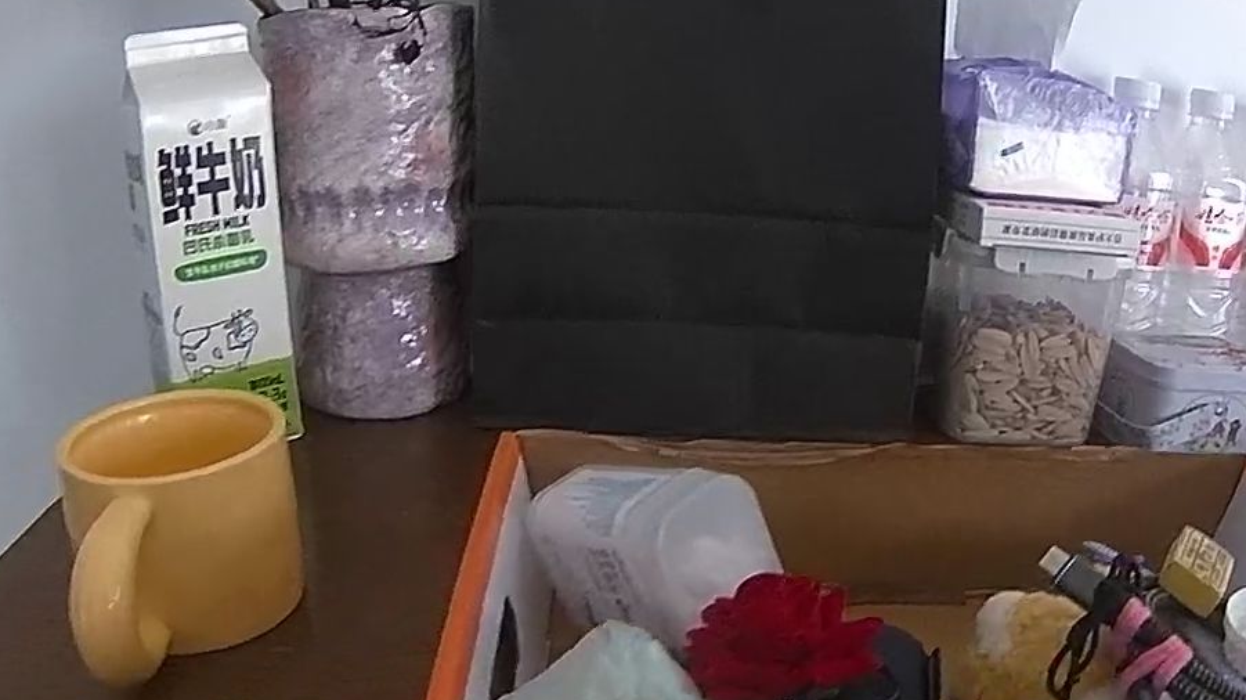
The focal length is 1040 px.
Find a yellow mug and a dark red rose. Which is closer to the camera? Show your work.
Yellow mug: pixel (180, 508), depth ~ 34.4 cm
Dark red rose: pixel (780, 639), depth ~ 26.9 cm
Compare the depths: 26.9 < 34.4
Answer: dark red rose
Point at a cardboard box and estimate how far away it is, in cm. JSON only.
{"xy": [918, 526], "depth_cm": 40.3}
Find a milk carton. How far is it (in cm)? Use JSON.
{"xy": [203, 170], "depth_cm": 48.4}
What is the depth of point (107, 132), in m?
0.629
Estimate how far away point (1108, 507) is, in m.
0.398
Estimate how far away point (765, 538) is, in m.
0.326
